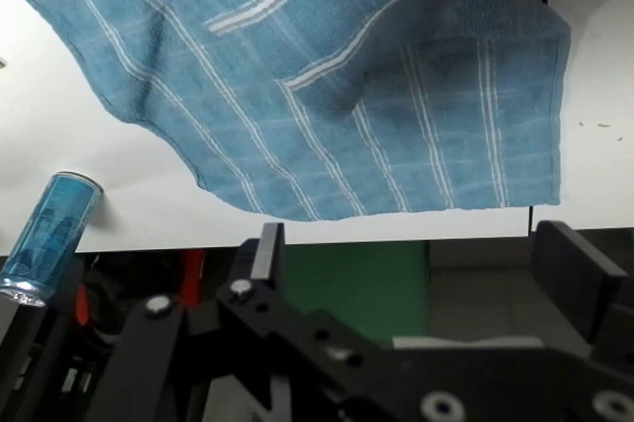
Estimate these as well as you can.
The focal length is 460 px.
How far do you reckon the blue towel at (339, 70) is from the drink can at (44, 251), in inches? approx. 17.7 inches
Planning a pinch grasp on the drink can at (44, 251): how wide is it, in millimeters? approx. 65 millimeters
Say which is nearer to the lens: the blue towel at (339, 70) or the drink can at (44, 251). the blue towel
